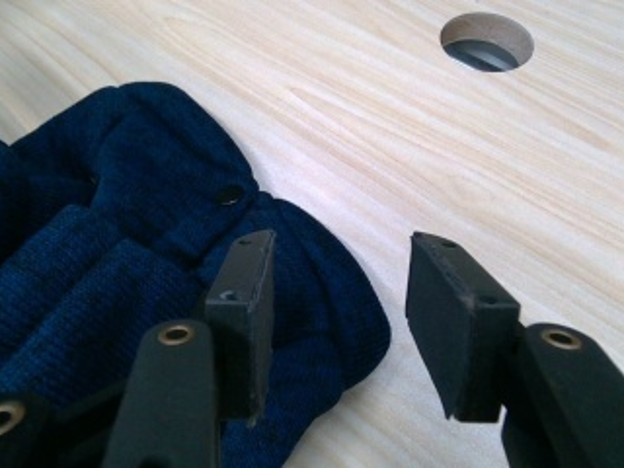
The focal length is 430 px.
### So is the point at <537, 45> further from the camera than 370 millimeters, would you say?
No

### Which is the far one, the small button at <229, 192> or the point at <6, 289>? Use a full sentence.
Seen from the camera, of the small button at <229, 192> and the point at <6, 289> the further one is the small button at <229, 192>.

### Need depth of the point at <297, 192> from the camera. Use a full sentence.
The range from the camera to the point at <297, 192> is 194 millimeters.

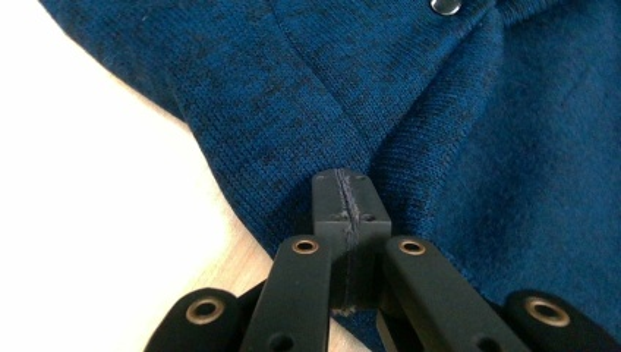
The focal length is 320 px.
### So is the point at <328, 209> further from the camera than 50 millimeters, would you say?
Yes

### Need depth of the point at <445, 44> from the camera. Use a full sentence.
The range from the camera to the point at <445, 44> is 128 millimeters.

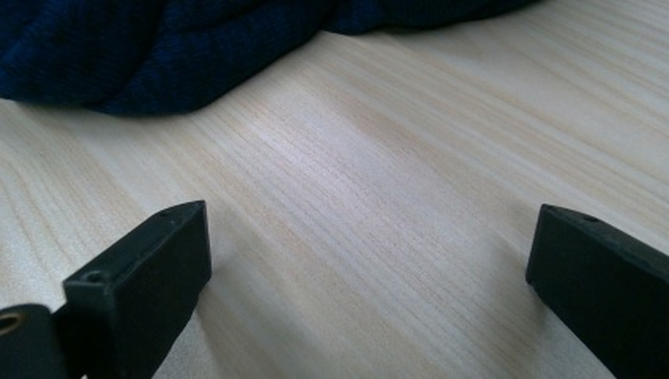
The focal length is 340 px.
### So is the sweater at <158, 48> further from the camera than 90 millimeters, would you say?
Yes

### Need depth of the point at <371, 27> from the camera. Use a full sentence.
The range from the camera to the point at <371, 27> is 146 millimeters.

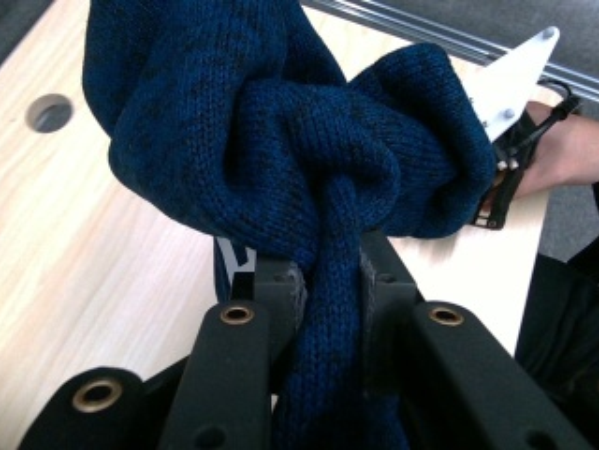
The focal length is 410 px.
### So is the garment at <306, 152> further from the camera than 60 millimeters, would you say?
Yes

### Need depth of the point at <38, 319> from the camera. Use a full sentence.
The range from the camera to the point at <38, 319> is 351 millimeters.

